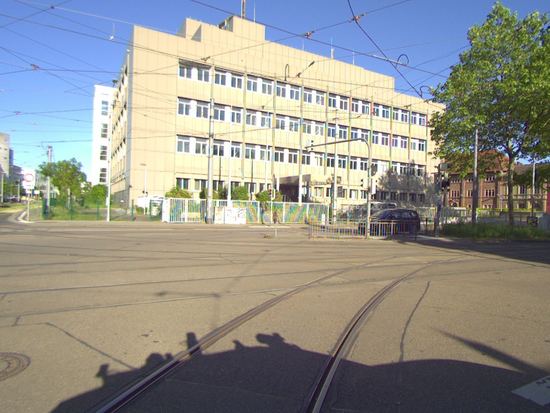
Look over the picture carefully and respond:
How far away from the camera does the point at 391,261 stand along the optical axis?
10478 mm

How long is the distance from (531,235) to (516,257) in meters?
11.9

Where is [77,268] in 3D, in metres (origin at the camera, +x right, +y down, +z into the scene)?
(-4.25, 1.29, 7.89)

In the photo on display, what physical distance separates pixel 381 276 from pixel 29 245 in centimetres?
1060

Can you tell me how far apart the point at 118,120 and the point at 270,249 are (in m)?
55.2

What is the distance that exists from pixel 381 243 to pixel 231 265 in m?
8.70

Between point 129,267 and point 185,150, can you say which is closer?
point 129,267

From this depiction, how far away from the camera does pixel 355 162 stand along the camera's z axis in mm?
60557

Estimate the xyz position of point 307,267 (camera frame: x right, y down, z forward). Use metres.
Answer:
(0.79, 1.43, 8.73)

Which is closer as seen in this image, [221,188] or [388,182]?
[221,188]

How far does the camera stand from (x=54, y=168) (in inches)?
1240

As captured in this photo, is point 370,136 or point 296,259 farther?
point 370,136

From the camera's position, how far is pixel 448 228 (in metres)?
22.0

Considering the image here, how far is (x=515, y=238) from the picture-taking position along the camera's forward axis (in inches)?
814

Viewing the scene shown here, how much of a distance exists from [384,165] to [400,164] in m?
3.93

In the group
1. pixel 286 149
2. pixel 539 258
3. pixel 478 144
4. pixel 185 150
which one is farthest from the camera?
pixel 286 149

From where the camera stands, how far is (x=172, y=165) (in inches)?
1808

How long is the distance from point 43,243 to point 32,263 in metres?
3.96

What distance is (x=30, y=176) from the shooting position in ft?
85.8

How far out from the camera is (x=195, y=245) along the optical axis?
12628mm

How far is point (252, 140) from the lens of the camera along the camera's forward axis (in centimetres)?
5101

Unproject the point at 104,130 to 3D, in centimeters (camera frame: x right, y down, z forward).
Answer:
(-3663, -1581, 7859)

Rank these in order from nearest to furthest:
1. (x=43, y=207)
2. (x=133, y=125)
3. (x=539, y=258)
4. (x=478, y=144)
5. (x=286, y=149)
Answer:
(x=539, y=258) → (x=478, y=144) → (x=43, y=207) → (x=133, y=125) → (x=286, y=149)
